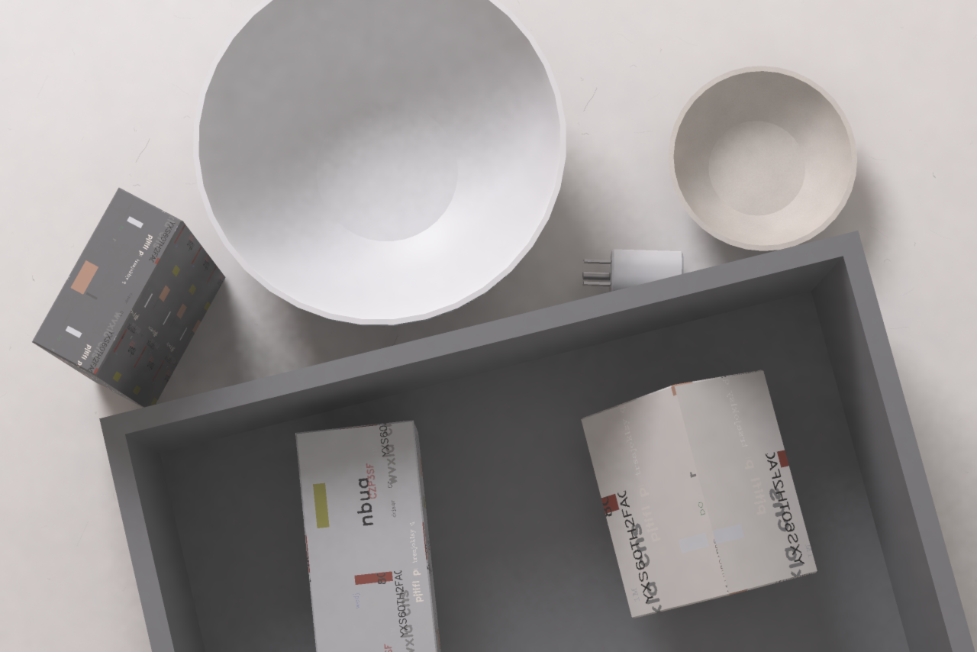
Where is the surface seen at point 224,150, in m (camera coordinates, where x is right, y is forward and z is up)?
(-0.146, 1.215, 0.097)

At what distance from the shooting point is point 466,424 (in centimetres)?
123.8

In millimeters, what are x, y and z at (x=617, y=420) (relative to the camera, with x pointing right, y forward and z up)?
(69, 1175, -50)

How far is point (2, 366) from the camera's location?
124.7 centimetres

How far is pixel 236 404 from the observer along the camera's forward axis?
112.2 centimetres

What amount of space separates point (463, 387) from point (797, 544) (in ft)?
0.689

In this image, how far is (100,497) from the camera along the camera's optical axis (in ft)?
4.055

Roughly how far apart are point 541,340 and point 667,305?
0.226 feet

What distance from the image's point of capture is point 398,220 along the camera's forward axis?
1253mm

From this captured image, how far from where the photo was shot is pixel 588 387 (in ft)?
4.070

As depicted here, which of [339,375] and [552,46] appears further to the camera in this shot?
[552,46]

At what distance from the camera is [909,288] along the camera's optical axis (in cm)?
125.1

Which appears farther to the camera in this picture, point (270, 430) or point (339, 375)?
point (270, 430)

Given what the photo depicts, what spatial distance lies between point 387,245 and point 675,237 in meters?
0.164

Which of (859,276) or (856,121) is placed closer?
(859,276)

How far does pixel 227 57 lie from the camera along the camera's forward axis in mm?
1192

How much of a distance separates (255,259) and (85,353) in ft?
0.496
